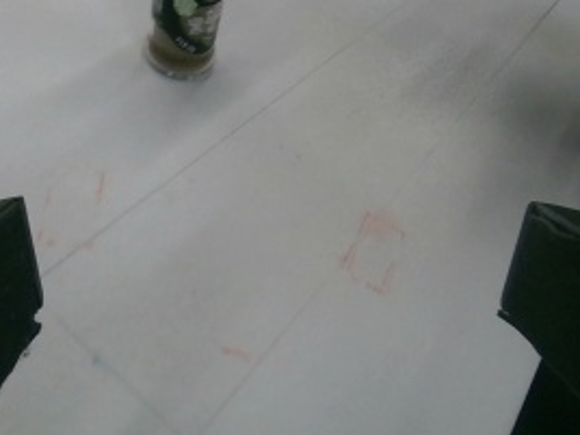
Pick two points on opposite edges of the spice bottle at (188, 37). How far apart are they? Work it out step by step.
Physical size ~ 3.3 cm
Endpoints: (153, 32), (213, 42)
Size in pixels = sqrt((213 - 153)**2 + (42 - 32)**2) = 61 px
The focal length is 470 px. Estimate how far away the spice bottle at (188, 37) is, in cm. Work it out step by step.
Distance from the camera = focal length * physical size / size in pixels = 470 * 3.3 / 61 = 25.4 cm
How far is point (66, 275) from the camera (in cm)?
19.9
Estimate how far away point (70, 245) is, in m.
0.206
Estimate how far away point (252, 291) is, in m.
0.217
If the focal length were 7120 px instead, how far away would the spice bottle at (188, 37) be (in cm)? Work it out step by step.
Distance from the camera = focal length * physical size / size in pixels = 7120 * 3.3 / 61 = 385.2 cm
